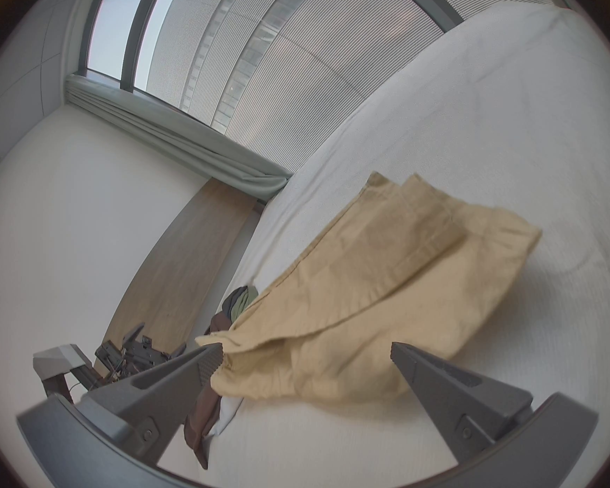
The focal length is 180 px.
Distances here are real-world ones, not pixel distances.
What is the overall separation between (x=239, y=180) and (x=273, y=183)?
0.227 metres

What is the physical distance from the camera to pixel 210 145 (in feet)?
3.326

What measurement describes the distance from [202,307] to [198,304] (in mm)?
25

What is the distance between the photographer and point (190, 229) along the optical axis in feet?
3.220

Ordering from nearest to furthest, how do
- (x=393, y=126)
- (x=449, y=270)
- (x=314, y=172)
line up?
(x=449, y=270) < (x=393, y=126) < (x=314, y=172)

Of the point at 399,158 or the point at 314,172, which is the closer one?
the point at 399,158

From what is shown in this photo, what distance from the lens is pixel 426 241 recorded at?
11.9 cm

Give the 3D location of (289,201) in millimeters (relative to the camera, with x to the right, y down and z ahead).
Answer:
(-60, -169, 719)

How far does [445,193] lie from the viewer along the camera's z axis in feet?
0.474

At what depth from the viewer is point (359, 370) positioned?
0.105 metres

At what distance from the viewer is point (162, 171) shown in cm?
105.4

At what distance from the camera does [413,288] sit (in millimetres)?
117

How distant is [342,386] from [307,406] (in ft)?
0.261

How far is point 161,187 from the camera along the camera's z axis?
101.2 cm

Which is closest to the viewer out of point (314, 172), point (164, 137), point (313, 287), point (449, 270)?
point (449, 270)

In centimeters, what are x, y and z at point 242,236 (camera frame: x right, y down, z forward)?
(-41.3, -5.3, 116.3)

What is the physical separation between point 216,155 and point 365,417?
1.342 meters

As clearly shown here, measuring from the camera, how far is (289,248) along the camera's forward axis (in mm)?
438

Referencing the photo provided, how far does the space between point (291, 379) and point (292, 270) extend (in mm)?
197

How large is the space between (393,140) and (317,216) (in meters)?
0.219

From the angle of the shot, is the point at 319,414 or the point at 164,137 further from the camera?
the point at 164,137

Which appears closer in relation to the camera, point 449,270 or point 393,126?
point 449,270

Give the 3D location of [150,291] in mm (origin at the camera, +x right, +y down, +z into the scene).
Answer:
(-776, 230, 724)
